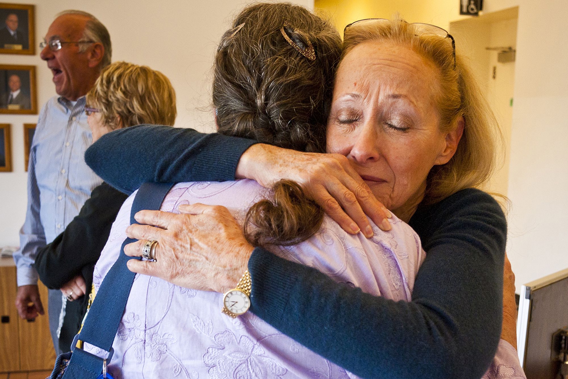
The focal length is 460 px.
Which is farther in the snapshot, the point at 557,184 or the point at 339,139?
the point at 557,184

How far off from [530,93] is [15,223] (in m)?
4.80

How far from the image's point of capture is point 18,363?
153 inches

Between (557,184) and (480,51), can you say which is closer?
(557,184)

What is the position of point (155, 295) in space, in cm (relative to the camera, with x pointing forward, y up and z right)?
(83, -19, -23)

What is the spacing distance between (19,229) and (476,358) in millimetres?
4624

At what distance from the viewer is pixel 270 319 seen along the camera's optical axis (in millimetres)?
746

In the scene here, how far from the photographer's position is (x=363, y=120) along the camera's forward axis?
3.54ft

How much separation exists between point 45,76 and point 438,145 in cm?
409

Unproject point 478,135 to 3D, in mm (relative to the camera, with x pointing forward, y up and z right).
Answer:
(1377, 160, 576)

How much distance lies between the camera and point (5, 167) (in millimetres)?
4273

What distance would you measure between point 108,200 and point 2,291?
2607 millimetres

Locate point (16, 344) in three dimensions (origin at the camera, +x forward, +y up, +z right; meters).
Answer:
(3.87, -1.29, -2.23)

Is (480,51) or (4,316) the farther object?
(480,51)

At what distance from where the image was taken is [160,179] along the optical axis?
0.97 m

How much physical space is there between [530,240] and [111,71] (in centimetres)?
363

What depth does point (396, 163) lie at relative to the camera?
1.11 metres

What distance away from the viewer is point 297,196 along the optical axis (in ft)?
2.71

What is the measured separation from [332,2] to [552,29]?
9.00 feet

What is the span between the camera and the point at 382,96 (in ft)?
3.49

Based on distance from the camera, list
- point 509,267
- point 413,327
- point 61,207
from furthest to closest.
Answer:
point 61,207 > point 509,267 > point 413,327

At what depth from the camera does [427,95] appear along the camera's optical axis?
44.3 inches

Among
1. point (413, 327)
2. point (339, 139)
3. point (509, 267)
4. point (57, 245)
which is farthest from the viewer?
point (57, 245)
